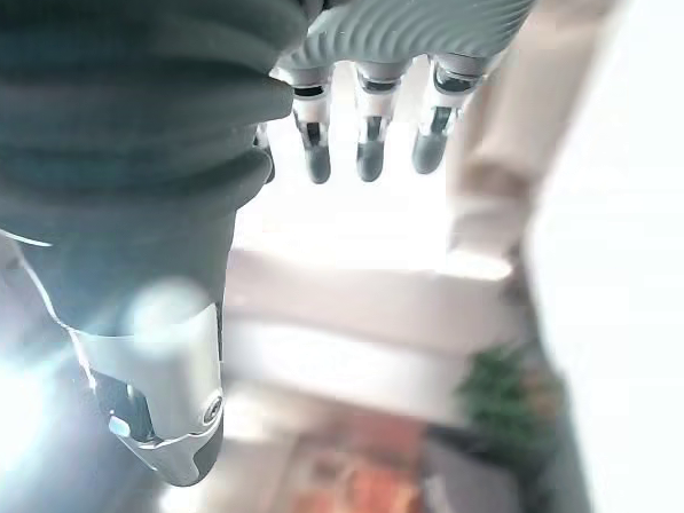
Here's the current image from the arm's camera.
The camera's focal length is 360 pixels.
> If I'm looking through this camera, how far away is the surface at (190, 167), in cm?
6.3 cm
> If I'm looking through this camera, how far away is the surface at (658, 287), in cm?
64.9 cm
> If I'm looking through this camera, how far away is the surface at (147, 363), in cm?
8.2 cm
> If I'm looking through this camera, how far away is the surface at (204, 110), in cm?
5.8 cm
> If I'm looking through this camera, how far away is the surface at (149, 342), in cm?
7.9 cm
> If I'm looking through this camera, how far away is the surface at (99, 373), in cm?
8.4 cm
